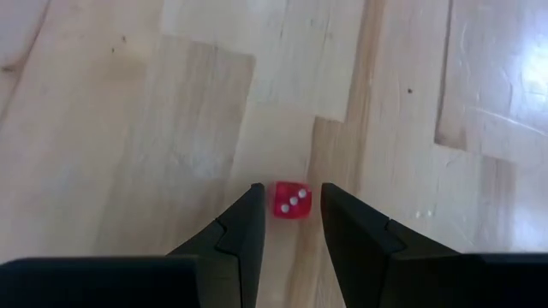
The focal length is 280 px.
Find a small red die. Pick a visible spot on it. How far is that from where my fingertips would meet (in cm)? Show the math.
Where the fingertips would meet: pixel (299, 200), depth ≈ 10.9 cm
Small red die: pixel (289, 198), depth ≈ 10.8 cm
Forward = object depth − fingertip depth = 10.8 − 10.9 = -0.1 cm
Right of the fingertips ≈ -0.4 cm
Down from the fingertips ≈ -0.1 cm
Distance = √(forward² + right² + down²) = √((-0.1)² + (-0.4)² + (-0.1)²) = 0.4 cm
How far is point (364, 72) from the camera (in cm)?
12.8
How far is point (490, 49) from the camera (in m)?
0.139
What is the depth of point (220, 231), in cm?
6.8
